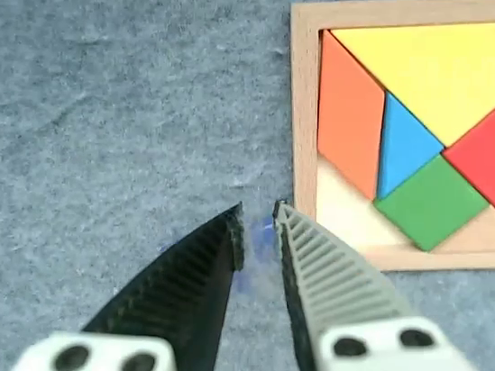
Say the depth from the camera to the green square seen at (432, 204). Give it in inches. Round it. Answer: 7in or so.
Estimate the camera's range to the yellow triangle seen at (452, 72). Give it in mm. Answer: 154mm, roughly.
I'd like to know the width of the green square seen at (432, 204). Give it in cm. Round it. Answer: 3cm
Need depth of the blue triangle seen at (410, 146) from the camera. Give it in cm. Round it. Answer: It's roughly 17cm from the lens.
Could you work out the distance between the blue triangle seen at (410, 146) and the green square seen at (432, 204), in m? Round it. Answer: Around 0.03m, point to point.
